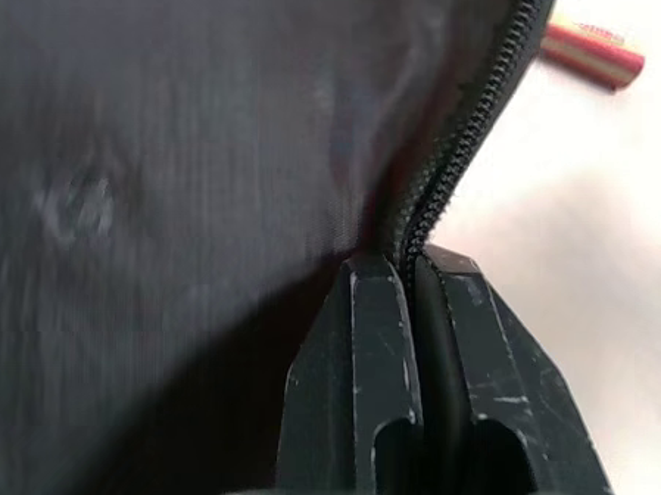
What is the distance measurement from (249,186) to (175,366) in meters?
0.032

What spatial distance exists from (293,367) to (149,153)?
0.052 metres

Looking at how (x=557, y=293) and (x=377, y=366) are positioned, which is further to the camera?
(x=557, y=293)

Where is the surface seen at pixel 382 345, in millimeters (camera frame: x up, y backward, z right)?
(-11, -68, 6)

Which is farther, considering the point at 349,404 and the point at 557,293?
the point at 557,293

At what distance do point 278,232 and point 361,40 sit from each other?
4.4 centimetres

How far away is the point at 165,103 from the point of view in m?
0.104

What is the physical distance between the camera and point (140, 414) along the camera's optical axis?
0.301 feet

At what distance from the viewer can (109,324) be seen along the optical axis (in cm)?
9.3

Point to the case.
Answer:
[103, 81]

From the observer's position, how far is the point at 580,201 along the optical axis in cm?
28.7

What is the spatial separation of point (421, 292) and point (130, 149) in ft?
0.186

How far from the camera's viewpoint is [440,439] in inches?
2.55

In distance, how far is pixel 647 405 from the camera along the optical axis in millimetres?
218

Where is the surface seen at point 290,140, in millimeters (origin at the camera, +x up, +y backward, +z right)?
(20, -106, -7)

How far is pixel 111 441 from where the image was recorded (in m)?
0.090

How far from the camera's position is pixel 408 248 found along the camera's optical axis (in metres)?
0.092

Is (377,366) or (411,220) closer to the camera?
(377,366)
